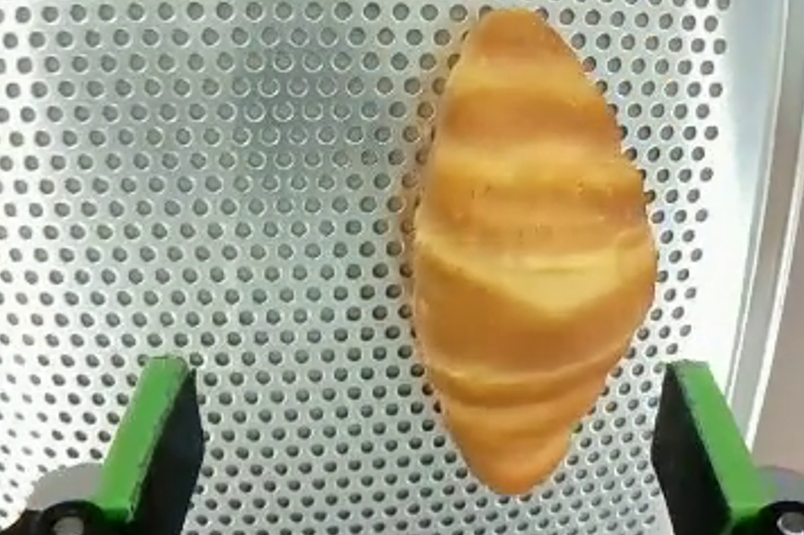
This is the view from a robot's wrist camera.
### Determine whether the bread at (527, 238) is wider than 90 millimetres. (Y/N)
N.

